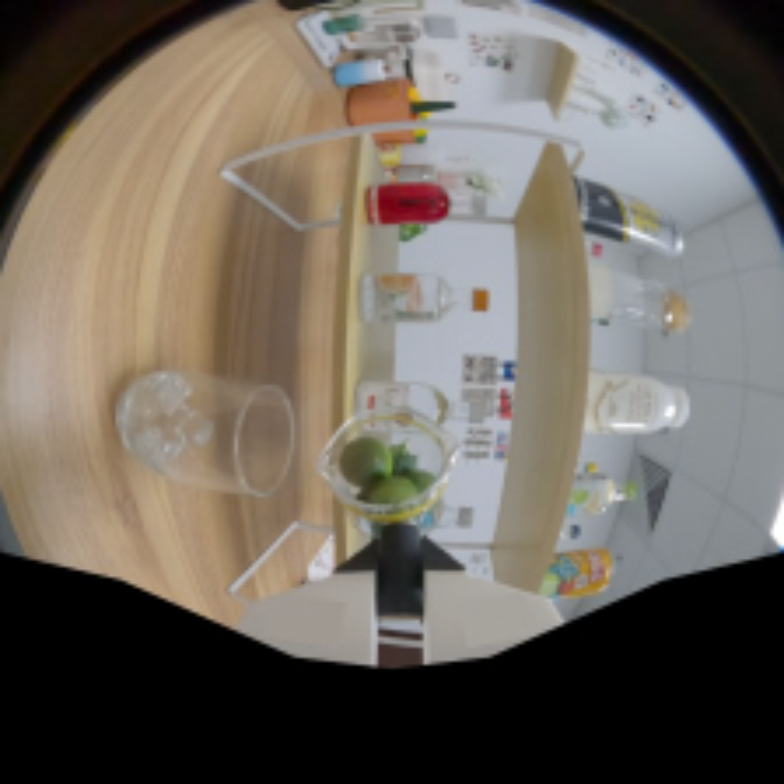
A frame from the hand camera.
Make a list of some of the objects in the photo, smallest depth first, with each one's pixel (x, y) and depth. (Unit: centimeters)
clear drinking glass: [208, 432], 12.8 cm
white bottle: [617, 404], 19.1 cm
clear glass bottle: [593, 491], 20.9 cm
red bottle: [390, 201], 21.1 cm
clear glass bottle: [383, 295], 21.4 cm
orange can: [572, 575], 21.4 cm
wooden shelf: [547, 421], 23.7 cm

